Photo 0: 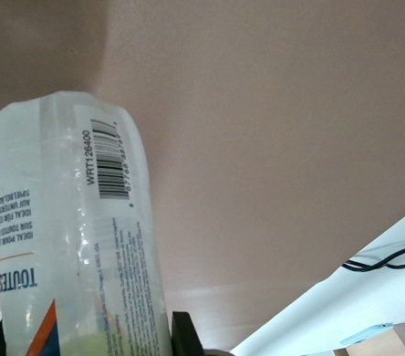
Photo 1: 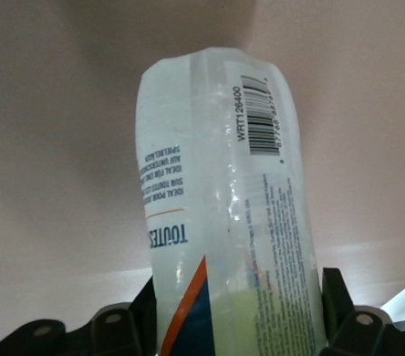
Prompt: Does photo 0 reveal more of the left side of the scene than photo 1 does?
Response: no

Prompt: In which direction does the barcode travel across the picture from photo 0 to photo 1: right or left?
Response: right

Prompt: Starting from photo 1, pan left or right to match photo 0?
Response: right

